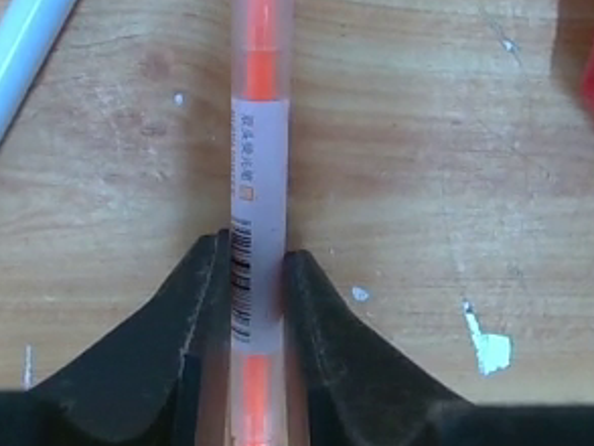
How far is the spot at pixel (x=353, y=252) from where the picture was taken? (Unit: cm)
Roughly 15.2 centimeters.
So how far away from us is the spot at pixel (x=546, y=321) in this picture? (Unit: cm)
Roughly 15.9 centimeters.
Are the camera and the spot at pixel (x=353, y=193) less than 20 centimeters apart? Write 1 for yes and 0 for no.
1
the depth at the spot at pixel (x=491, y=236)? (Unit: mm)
Roughly 152 millimeters.
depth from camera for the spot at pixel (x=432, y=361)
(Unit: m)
Roughly 0.161 meters.
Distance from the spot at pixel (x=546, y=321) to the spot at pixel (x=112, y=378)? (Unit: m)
Roughly 0.099 meters.
